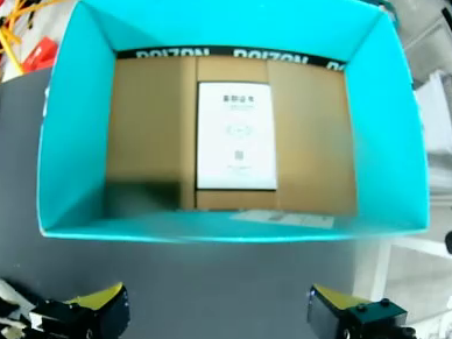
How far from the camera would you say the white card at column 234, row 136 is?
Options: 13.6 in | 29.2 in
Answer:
13.6 in
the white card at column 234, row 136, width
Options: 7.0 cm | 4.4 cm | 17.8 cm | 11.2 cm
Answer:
11.2 cm
